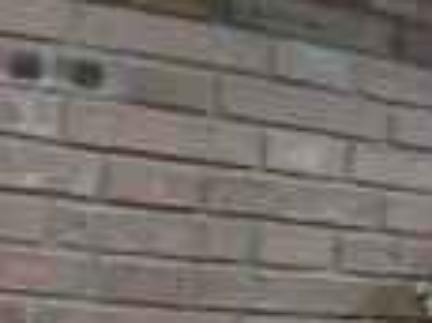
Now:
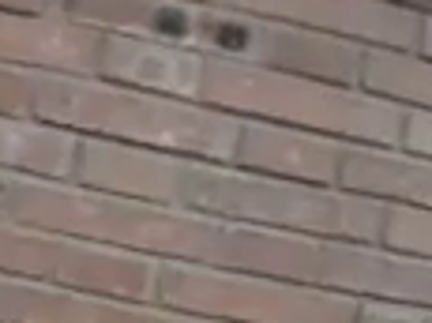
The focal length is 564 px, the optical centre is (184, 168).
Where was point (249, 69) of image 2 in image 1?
[106, 105]
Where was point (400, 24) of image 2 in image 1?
[251, 48]
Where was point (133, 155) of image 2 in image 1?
[0, 199]
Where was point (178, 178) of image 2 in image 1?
[46, 217]
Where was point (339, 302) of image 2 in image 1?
[218, 320]
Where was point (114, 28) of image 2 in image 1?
out of view
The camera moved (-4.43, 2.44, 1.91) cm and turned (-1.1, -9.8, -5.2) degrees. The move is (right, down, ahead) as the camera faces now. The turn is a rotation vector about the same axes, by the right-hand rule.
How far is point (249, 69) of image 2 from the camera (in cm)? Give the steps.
Match in image 1: (106, 105)
Lens distortion: small
With the camera's turn undone = (106, 105) rotated by (1.1, 9.8, 5.2) degrees = (209, 92)
Shift in x = 209 - 249 = -40 px
Pixels from centre = 209 - 184 = 25 px
Depth = (focal length * move right - pixels from centre * move ahead) / shift = (564 * (-4.43) - 25 * 1.91) / (-40) = (-2498.52 - 47.75) / (-40) = -2546.27 / (-40) = 63.7 cm
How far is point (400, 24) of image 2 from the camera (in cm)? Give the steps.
Match in image 1: (251, 48)
Lens distortion: too large to triangulate
Estimated depth ~ 64.3 cm
